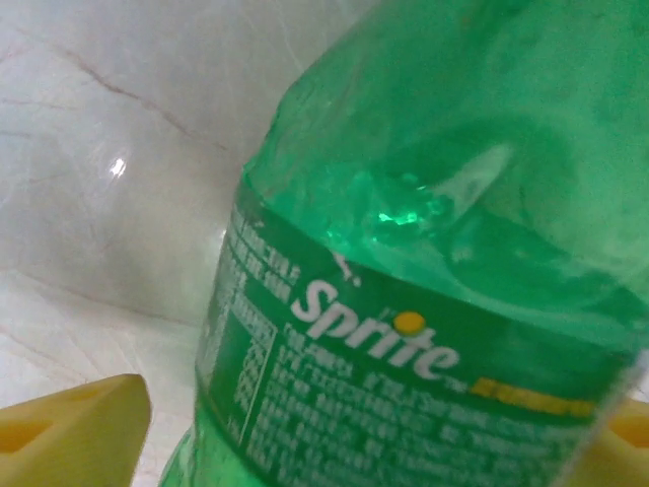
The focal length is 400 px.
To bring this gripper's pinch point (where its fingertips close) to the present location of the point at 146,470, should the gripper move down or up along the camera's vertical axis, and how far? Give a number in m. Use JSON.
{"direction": "down", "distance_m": 0.042}

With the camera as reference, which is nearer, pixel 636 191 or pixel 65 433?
pixel 65 433

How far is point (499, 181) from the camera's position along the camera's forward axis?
0.080 metres

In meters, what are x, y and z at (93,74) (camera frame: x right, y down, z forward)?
(-0.043, -0.032, 0.075)

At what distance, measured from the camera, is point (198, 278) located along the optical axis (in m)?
0.098

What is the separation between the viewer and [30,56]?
73 millimetres

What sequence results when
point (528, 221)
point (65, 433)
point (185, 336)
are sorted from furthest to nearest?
point (185, 336) > point (528, 221) > point (65, 433)

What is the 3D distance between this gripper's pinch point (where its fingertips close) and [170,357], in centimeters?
4.6

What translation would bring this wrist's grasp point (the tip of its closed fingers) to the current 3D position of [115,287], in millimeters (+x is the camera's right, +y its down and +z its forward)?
(-51, -25, 6)

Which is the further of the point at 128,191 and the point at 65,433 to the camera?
the point at 128,191

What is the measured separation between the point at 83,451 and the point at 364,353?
0.053 metres

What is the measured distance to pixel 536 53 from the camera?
72 mm

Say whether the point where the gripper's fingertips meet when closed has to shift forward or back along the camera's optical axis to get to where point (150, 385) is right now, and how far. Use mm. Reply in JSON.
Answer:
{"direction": "forward", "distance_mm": 23}

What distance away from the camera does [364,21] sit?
0.073 meters

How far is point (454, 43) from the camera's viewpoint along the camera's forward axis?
72mm

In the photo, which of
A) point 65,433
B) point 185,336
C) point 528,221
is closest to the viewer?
point 65,433

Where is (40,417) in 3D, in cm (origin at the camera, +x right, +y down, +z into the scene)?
(-4.9, 3.0, 6.9)

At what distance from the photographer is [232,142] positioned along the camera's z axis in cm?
8.2

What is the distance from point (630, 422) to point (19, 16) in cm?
13.0

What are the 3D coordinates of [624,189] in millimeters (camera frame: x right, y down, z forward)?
(65, -12, 84)

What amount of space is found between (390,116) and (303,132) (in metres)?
0.017

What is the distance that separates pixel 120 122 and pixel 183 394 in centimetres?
7.9

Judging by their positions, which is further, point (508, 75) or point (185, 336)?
point (185, 336)

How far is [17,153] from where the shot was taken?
0.267 feet

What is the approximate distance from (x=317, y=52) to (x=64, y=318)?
9.0cm

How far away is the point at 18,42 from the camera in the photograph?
0.072 metres

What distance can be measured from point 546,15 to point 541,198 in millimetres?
34
